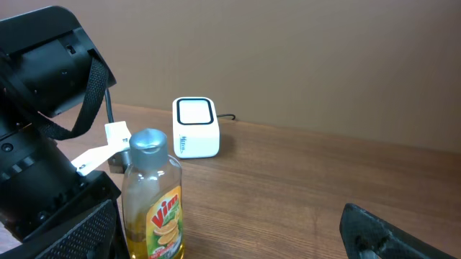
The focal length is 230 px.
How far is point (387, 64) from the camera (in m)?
0.512
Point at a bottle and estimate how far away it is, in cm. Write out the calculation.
Pixel: (151, 188)
Opposite edges: (122, 195), (181, 193)
Size in the image = √((181 − 122)² + (195 − 193)²) = 59 px
Physical size ≈ 5.3 cm
Depth = focal length × physical size ÷ size in the image = 230 × 5.3 ÷ 59 = 20.7 cm
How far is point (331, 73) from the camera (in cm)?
54.4
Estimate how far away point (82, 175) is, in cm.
19.5
